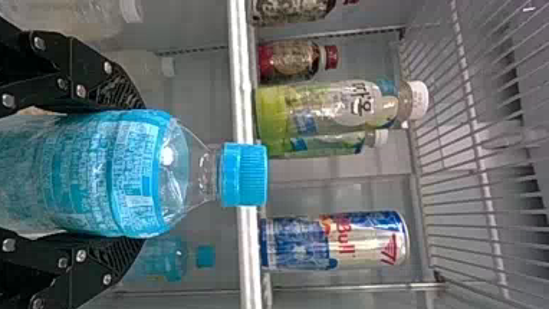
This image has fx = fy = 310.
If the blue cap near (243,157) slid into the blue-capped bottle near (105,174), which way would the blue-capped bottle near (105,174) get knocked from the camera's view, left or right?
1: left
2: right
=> 1: left
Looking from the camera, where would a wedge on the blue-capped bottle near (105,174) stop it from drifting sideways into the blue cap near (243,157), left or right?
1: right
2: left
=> 1: right
